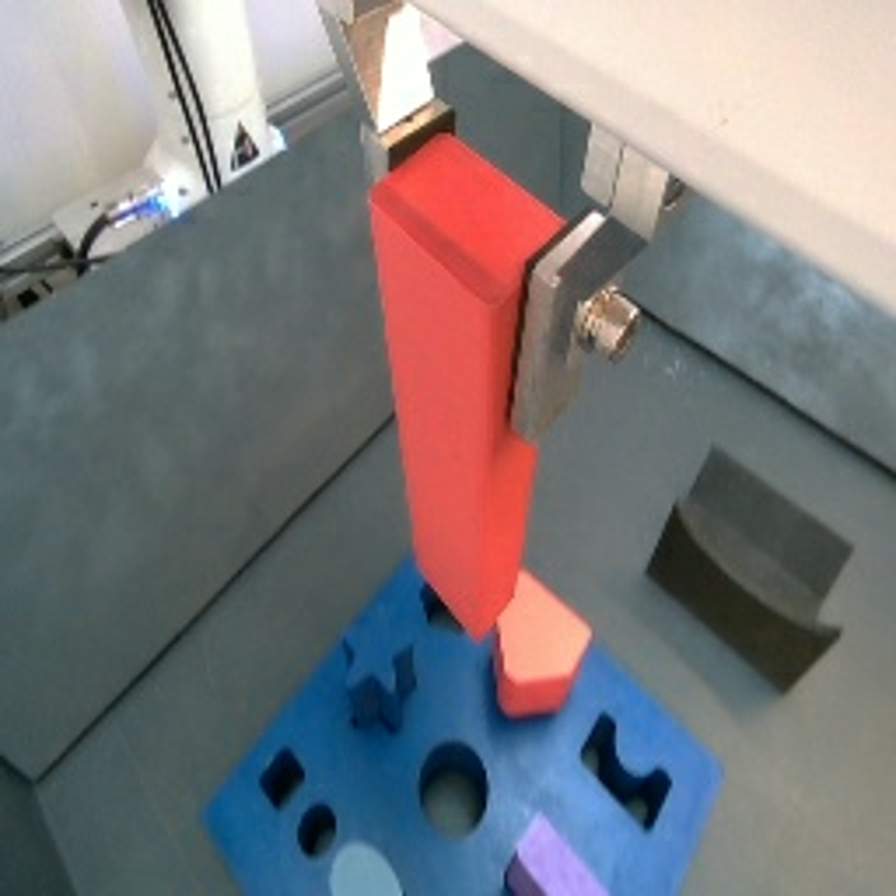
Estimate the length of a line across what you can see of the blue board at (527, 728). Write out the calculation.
Actual size ≈ 26.6 cm
Endpoints: (271, 728), (684, 728)
Size in pixels = 684 − 271 = 413 px
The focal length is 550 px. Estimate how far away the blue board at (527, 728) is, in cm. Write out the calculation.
Depth = focal length × actual size / size in pixels = 550 × 26.6 / 413 = 35.4 cm
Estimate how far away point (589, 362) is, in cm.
58.7
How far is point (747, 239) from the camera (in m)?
0.57
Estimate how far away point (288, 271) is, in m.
0.48
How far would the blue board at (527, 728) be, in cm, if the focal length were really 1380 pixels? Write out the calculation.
Depth = focal length × actual size / size in pixels = 1380 × 26.6 / 413 = 88.9 cm
